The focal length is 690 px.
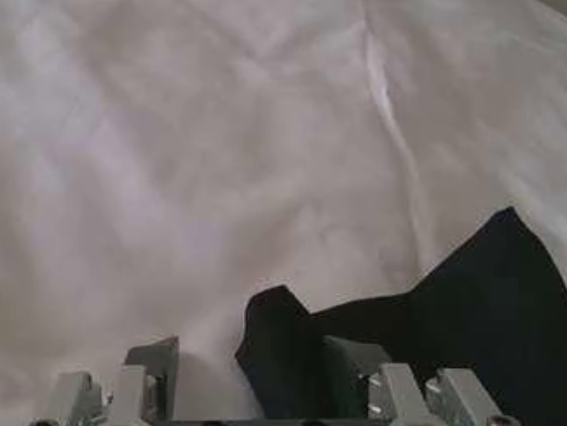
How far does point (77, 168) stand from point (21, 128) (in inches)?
1.24

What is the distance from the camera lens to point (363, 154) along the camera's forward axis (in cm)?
36.9

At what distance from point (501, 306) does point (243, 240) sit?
0.099m

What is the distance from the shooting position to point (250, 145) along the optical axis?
1.091ft

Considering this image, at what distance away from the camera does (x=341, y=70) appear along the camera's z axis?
1.620 ft

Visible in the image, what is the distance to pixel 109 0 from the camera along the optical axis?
42.7 centimetres

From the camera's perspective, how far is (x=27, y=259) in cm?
22.8

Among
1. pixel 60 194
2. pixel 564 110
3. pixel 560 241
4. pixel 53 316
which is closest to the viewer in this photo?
pixel 53 316

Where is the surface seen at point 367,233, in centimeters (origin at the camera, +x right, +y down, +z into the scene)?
(3.6, 0.9, 30.7)

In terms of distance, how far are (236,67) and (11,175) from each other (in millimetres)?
194

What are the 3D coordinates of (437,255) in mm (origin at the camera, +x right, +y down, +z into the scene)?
(68, 19, 319)

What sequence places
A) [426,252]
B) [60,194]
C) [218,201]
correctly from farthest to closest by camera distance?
[426,252] → [218,201] → [60,194]

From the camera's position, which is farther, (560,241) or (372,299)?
(560,241)

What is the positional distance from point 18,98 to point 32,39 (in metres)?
0.057

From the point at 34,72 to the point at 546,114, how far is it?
479mm

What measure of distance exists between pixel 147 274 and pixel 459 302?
116 mm

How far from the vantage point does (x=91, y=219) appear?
25.6 centimetres

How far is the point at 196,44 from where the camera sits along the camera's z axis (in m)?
0.424

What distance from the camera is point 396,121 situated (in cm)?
44.0

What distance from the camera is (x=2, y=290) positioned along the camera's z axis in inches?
8.30

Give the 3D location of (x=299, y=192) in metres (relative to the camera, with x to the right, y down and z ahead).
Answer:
(0.007, -0.009, 0.313)

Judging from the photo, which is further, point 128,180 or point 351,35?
point 351,35

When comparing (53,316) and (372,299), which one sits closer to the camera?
(53,316)
